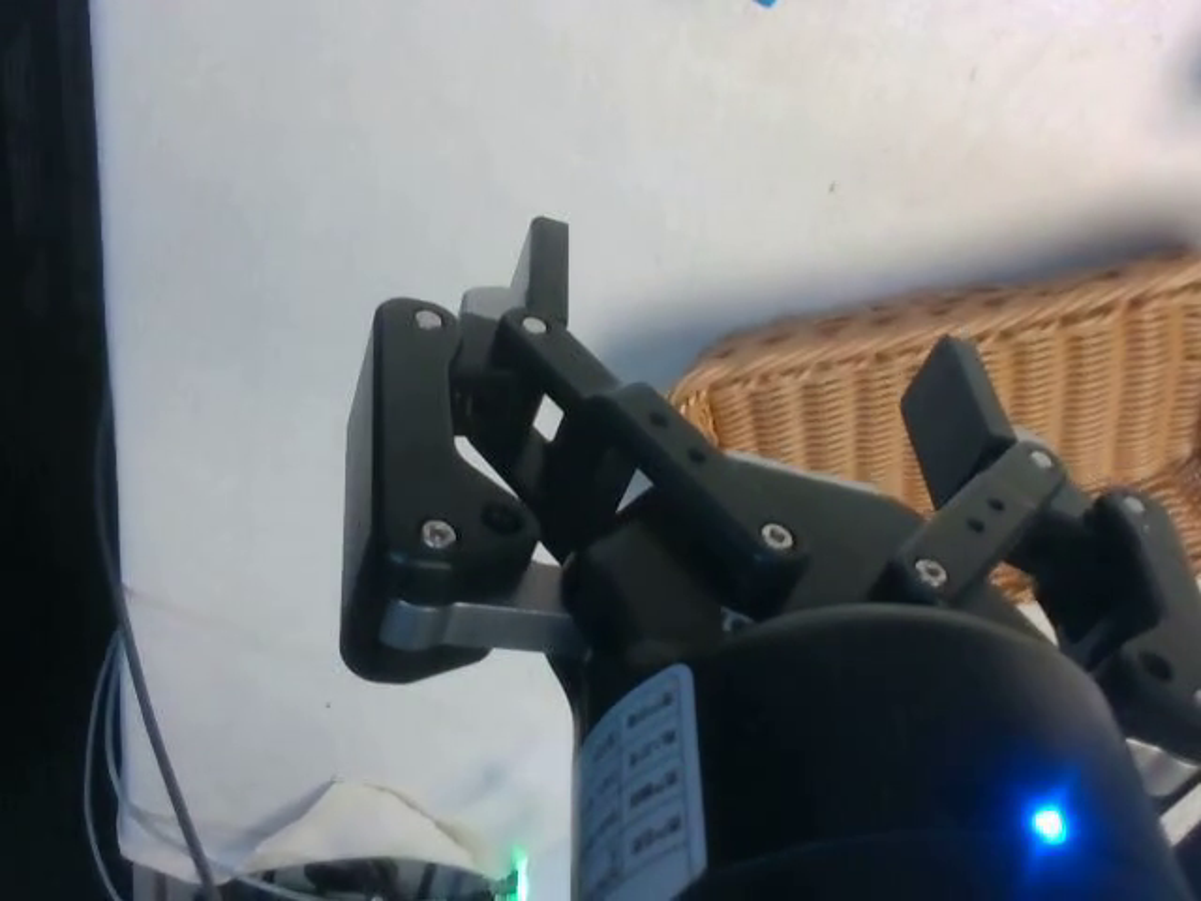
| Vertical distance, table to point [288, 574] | 0.0 cm |
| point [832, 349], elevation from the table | 5.6 cm |
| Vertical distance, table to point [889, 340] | 5.5 cm |
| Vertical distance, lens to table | 42.4 cm |
